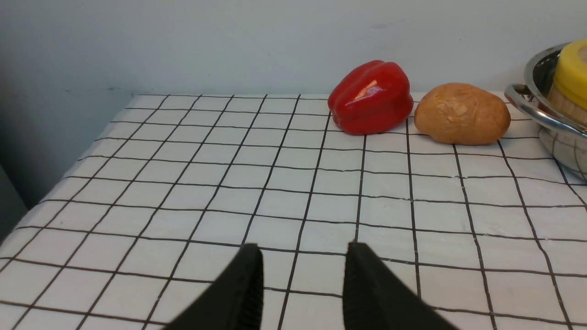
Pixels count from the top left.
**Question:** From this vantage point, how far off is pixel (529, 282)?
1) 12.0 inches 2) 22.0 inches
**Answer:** 1) 12.0 inches

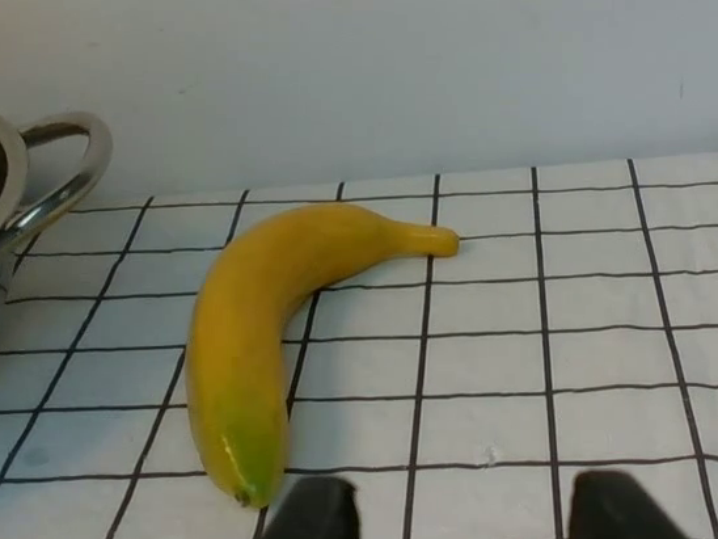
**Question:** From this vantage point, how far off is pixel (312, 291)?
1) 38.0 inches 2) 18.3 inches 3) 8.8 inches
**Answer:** 2) 18.3 inches

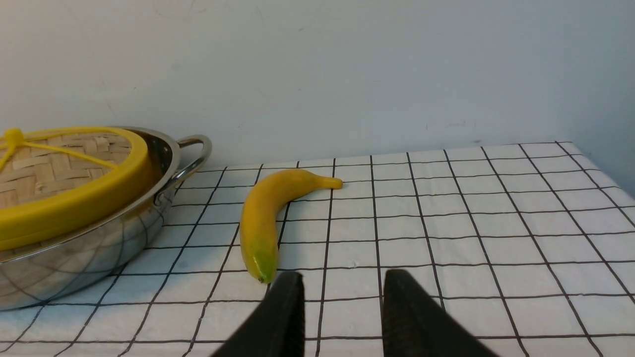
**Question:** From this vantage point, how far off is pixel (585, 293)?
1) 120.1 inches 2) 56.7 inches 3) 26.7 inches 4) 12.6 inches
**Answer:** 4) 12.6 inches

